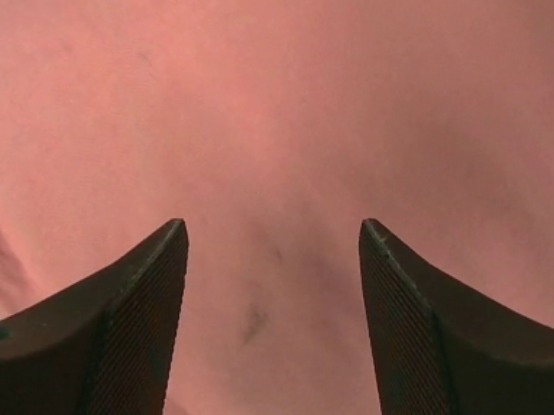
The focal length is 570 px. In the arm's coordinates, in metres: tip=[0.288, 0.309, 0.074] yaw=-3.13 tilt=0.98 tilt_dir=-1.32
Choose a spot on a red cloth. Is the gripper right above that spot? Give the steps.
Red cloth: at (274, 28)
Where the gripper would land: (327, 221)
Gap right in the picture ≈ -0.019 m
Gap up in the picture ≈ 0.071 m
Picture right, in the arm's axes = (cos(yaw), sin(yaw)) = (cos(-3.13), sin(-3.13)) = (-1.000, -0.012)
Picture up, in the arm's axes = (-sin(yaw), cos(yaw)) = (0.012, -1.000)
Move = gap right * picture right + gap up * picture up = -0.019 * (-1.000, -0.012) + 0.071 * (0.012, -1.000) = (0.020, -0.071) m
New position = tip + move = (0.288, 0.309) + (0.020, -0.071) = (0.308, 0.238) m
Length of the move = sqrt(0.020^2 + (-0.071)^2) = 0.074 m
Lined up (within 0.02 m)? 0.074 >= 0.02, so no
